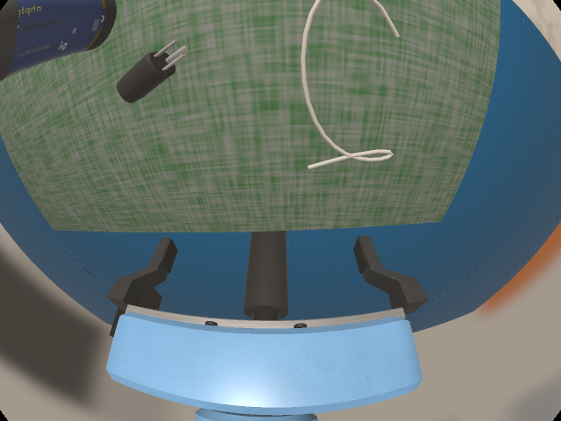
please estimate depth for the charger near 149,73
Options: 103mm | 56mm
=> 103mm
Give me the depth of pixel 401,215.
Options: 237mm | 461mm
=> 237mm
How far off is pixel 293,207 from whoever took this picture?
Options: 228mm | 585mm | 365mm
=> 228mm
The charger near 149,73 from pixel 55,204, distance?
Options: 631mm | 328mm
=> 328mm
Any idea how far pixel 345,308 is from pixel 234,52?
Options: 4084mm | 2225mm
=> 2225mm
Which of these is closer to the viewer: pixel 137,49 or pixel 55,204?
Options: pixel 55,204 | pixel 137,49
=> pixel 137,49
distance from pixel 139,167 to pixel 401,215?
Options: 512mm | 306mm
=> 306mm
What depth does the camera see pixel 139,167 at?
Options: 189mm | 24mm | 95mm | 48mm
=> 189mm
